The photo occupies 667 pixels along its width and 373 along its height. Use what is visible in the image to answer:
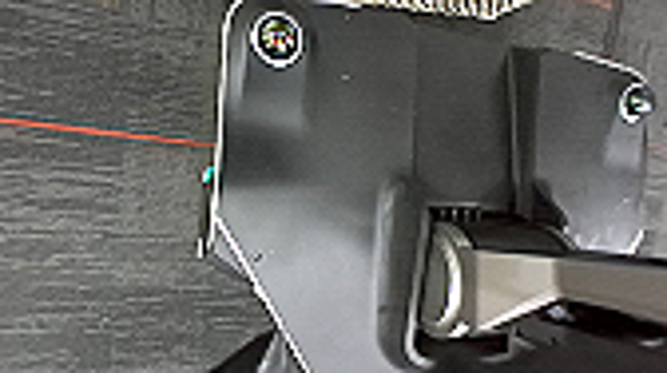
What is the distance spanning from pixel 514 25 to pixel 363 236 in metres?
0.672

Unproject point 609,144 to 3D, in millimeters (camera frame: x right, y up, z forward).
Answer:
(423, 78, 532)

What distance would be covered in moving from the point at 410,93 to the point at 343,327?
0.290 m

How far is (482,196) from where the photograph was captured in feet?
1.623

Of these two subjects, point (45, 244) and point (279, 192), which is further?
point (45, 244)

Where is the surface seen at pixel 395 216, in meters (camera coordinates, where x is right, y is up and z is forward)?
(0.077, -0.023, 0.416)

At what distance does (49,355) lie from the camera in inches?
24.40

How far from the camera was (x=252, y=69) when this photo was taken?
1.222 ft

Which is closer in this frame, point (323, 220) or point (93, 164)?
point (323, 220)

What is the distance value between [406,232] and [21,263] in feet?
2.057

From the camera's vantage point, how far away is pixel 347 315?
1.349 feet

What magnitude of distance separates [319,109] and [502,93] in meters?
0.294

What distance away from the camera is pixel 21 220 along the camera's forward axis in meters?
0.573

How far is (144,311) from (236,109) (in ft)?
1.573

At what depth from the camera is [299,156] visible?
0.392 metres

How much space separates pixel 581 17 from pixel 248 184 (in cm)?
91.5

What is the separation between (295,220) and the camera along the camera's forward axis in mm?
392

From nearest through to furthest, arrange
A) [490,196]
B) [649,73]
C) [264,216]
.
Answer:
1. [264,216]
2. [490,196]
3. [649,73]

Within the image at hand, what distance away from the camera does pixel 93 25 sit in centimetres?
55.7

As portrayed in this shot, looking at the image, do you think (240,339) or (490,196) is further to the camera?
(240,339)

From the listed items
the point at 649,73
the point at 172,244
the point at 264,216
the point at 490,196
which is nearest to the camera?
the point at 264,216

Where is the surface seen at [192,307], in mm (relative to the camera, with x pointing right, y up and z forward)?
(-259, -212, 676)

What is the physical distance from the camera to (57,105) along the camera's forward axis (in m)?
0.564
